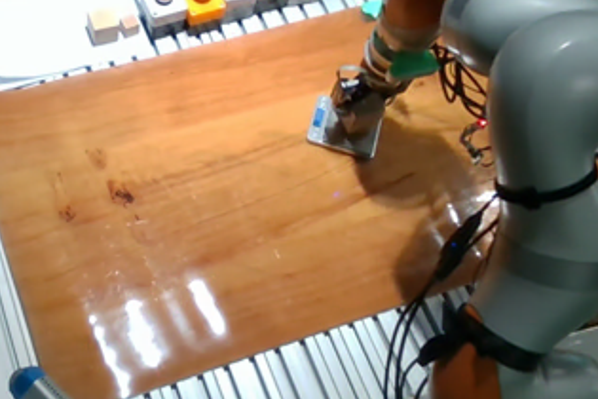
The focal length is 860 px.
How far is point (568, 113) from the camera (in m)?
0.834
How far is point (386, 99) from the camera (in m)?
1.538
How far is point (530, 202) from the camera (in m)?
0.895
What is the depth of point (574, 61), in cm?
82.2
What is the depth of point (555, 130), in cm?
84.3
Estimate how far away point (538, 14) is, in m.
0.968
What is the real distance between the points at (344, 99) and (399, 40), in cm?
20.2
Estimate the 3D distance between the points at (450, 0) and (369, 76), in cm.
37.0
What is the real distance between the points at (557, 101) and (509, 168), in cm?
9.2
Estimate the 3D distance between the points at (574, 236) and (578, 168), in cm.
7.4
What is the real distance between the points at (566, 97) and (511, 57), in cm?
6.7
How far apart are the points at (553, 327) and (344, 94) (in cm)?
63.8
